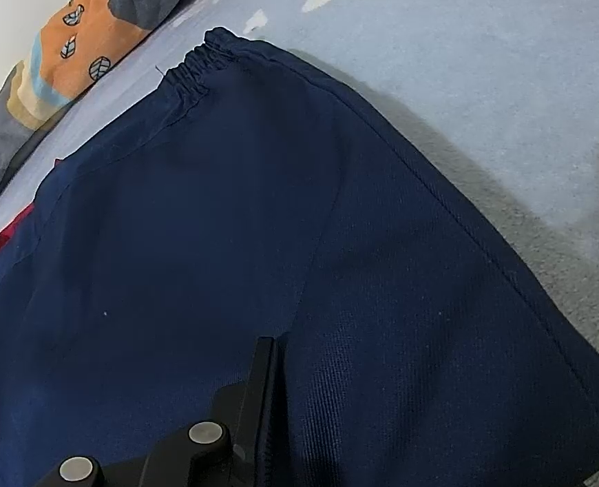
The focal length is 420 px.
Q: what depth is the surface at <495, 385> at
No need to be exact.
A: 8cm.
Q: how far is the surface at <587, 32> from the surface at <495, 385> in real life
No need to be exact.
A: 15cm.
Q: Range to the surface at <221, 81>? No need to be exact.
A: 24cm.
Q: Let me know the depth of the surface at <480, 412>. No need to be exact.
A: 7cm.
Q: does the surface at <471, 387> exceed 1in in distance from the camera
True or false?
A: True.
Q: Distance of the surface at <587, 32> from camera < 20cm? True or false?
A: True.
